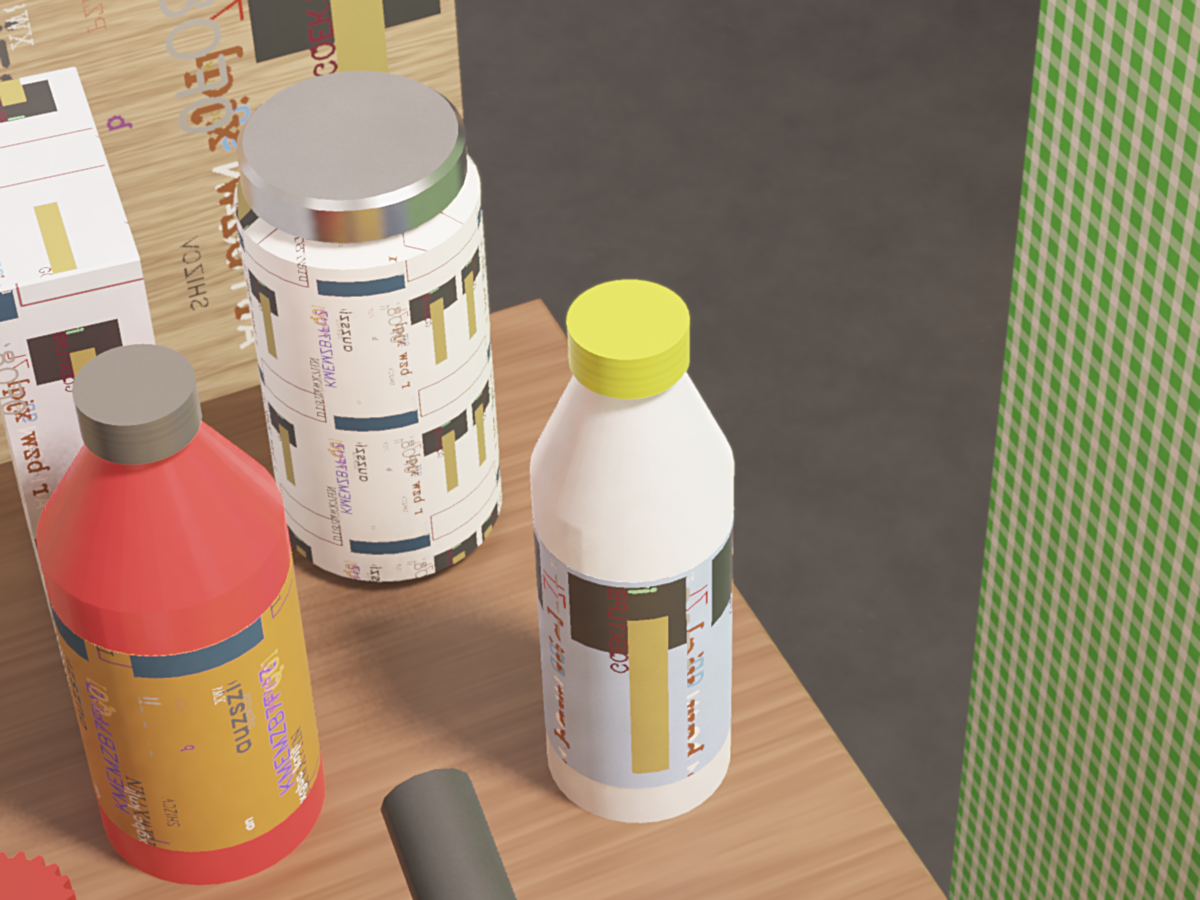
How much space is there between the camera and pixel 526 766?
0.77 meters

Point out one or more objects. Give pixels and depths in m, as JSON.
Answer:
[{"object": "jar", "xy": [371, 322], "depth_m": 0.746}]

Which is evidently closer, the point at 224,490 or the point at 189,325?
the point at 224,490

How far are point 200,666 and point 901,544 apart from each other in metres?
1.17

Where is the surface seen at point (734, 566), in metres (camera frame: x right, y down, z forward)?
(0.090, 0.078, 1.803)

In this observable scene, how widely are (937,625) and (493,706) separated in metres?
1.00

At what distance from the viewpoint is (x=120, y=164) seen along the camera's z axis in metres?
0.93

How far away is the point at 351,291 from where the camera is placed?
738 millimetres

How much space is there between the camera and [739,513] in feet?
6.03

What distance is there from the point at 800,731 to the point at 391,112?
21.2cm

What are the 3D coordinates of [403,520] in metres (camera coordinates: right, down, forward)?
(-0.059, 0.021, 0.800)

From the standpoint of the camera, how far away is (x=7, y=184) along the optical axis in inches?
27.74

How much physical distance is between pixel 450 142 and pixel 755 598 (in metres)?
1.07

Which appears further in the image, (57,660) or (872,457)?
(872,457)

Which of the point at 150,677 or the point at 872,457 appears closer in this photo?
the point at 150,677

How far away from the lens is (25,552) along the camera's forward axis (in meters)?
0.84

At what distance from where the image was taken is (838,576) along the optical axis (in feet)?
5.88

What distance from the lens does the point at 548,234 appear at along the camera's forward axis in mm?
2067
